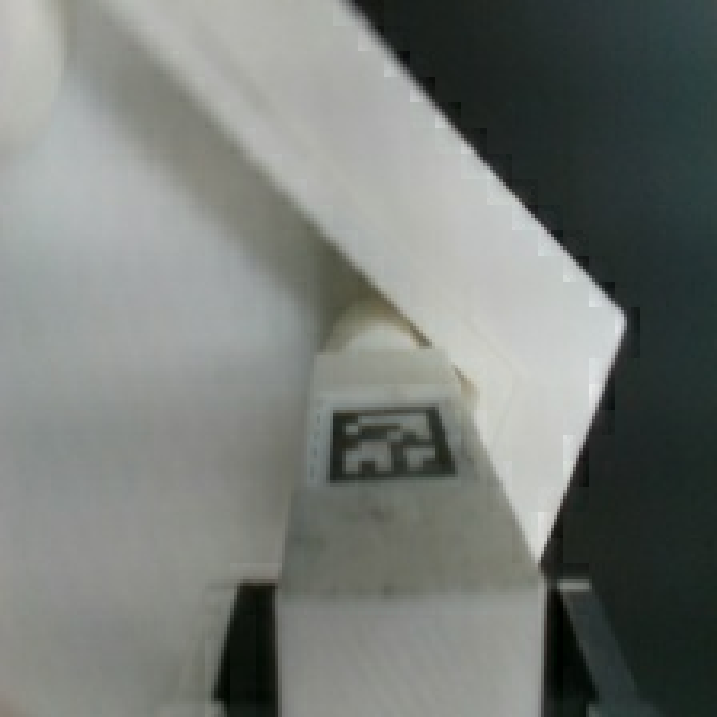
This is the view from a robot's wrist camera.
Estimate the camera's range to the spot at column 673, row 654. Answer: 17.2 cm
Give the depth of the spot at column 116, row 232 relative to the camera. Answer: 14.5 cm
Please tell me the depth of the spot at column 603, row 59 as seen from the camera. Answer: 14.6 cm
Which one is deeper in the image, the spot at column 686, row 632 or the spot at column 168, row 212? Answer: the spot at column 686, row 632
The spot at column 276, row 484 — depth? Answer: 15.6 cm
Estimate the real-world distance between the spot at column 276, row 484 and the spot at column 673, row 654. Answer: 13.7 cm
